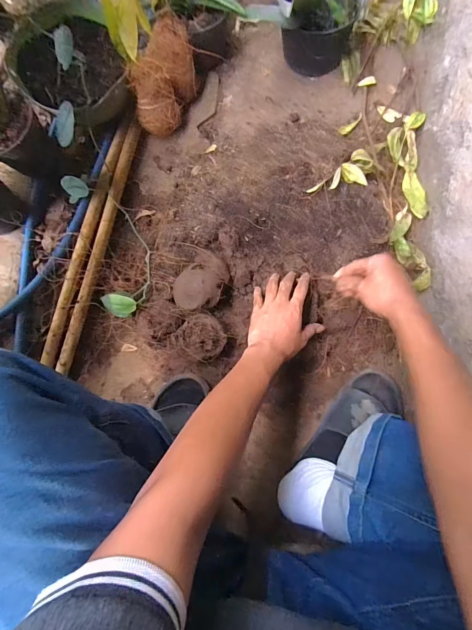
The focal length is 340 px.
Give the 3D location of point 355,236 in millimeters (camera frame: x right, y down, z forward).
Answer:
(204, -135, 578)

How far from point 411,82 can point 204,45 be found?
414mm

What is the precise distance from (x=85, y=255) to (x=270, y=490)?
0.538 m

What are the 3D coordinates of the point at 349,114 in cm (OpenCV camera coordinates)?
(21.8, -38.2, 64.9)

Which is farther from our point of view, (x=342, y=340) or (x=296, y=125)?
(x=296, y=125)

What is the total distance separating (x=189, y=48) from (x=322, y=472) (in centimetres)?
73.6

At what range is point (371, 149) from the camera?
2.000 ft

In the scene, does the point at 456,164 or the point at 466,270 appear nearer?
the point at 466,270

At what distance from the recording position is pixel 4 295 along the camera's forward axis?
657mm

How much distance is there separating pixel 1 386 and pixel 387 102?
760 mm

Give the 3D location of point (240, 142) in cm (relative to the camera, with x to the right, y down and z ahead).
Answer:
(0.8, -33.3, 65.5)

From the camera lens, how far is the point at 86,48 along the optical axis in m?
0.616

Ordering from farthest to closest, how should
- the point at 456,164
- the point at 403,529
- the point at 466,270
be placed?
the point at 456,164
the point at 466,270
the point at 403,529

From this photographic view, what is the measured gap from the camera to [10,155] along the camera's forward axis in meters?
0.589

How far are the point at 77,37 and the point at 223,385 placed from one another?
2.193 ft

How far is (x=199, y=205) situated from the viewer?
599 mm

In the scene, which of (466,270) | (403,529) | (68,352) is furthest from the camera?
(68,352)

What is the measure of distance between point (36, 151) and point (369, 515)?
777 millimetres

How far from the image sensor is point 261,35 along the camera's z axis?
66.5 centimetres

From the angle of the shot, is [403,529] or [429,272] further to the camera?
[429,272]

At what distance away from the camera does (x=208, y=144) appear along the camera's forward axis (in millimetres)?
666

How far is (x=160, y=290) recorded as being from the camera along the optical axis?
621 mm

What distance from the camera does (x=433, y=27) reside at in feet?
2.067
